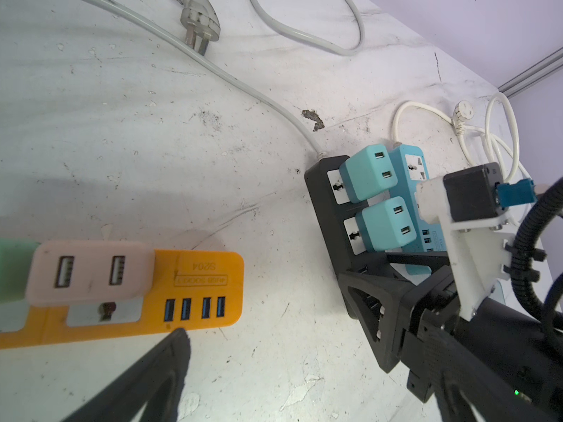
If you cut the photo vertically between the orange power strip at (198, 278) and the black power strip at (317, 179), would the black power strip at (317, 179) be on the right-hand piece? yes
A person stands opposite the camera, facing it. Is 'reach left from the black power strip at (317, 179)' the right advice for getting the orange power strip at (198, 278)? no
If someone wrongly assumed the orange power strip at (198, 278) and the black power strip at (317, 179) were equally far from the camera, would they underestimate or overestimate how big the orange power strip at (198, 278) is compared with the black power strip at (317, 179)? overestimate
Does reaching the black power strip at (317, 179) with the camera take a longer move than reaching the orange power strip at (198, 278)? yes
